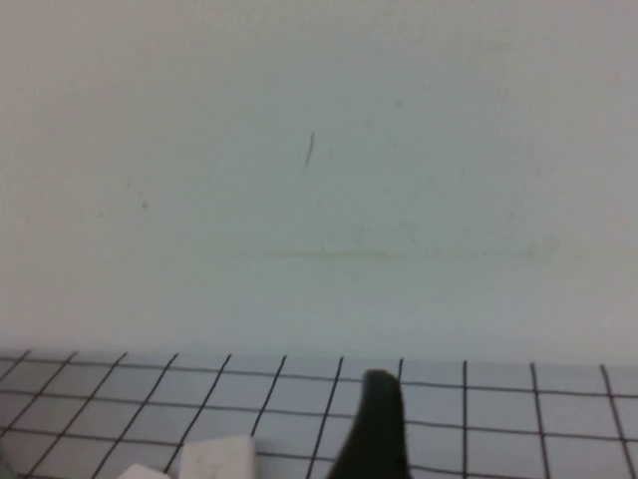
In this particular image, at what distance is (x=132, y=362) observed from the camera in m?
0.517

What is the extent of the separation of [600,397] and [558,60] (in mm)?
235

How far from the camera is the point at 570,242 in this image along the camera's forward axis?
419mm

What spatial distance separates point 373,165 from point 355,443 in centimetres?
34.2

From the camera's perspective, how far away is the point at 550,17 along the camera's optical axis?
35.4cm

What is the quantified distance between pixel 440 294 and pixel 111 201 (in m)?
0.265

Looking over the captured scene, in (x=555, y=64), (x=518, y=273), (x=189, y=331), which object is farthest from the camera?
(x=189, y=331)

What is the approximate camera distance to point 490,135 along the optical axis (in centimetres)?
39.2

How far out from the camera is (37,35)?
0.421 m

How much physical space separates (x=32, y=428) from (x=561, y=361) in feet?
1.317

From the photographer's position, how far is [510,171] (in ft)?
1.317

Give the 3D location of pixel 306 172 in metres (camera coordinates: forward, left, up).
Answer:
(0.431, 0.008, 0.057)

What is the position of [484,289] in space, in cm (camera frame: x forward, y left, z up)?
(44.9, -12.4, -2.8)

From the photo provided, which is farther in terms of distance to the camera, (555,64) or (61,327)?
(61,327)

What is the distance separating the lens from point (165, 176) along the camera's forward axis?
1.491 ft

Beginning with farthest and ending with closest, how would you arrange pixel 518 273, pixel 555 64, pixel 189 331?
pixel 189 331 > pixel 518 273 > pixel 555 64

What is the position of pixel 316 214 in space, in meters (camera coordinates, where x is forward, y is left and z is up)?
(0.445, 0.000, 0.028)

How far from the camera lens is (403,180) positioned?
1.376 feet

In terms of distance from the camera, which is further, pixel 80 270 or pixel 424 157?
pixel 80 270

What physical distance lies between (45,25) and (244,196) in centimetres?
17.7

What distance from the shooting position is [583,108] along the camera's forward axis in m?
0.374

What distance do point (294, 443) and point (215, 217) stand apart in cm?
17.6

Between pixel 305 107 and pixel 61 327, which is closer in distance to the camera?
pixel 305 107
